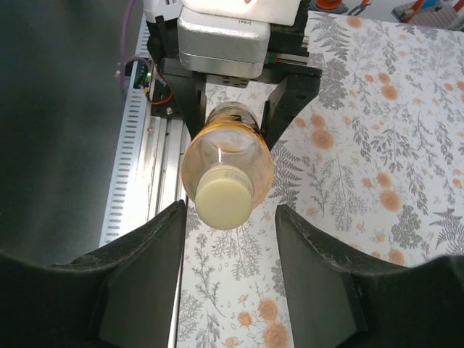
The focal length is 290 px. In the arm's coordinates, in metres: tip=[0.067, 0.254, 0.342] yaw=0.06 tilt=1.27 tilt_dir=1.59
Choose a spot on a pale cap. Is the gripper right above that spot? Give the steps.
Pale cap: pixel (223, 204)
Where the gripper would land: (230, 209)
Offset right in the image ≈ -0.004 m
Offset up in the image ≈ 0.000 m
Image right, in the arm's axes = (cos(yaw), sin(yaw)) = (cos(0.06), sin(0.06)) = (0.998, 0.060)
Image up, in the arm's axes = (-sin(yaw), cos(yaw)) = (-0.060, 0.998)
Move = offset right · image right + offset up · image up = -0.004 · (0.998, 0.060) + 0.000 · (-0.060, 0.998) = (-0.004, 0.000) m
Target = tip + move = (0.067, 0.254) + (-0.004, 0.000) = (0.063, 0.254) m
Length of the move = √((-0.004)² + 0.000²) = 0.004 m
Lined up (within 0.02 m)? 0.004 < 0.02, so yes
